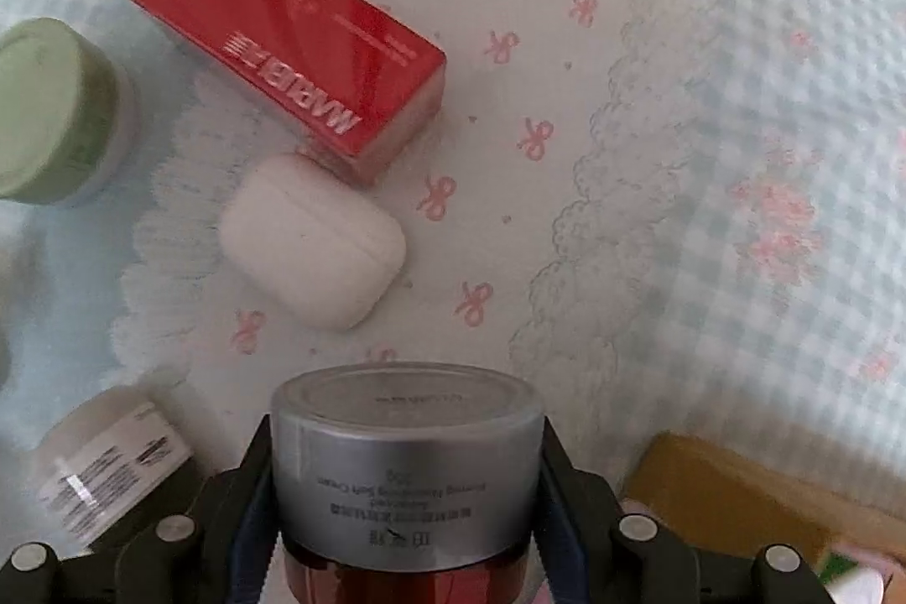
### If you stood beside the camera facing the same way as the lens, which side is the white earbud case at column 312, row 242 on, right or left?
Left

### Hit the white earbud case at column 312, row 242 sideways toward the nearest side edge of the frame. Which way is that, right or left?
Left

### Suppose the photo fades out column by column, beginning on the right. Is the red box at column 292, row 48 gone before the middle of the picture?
No

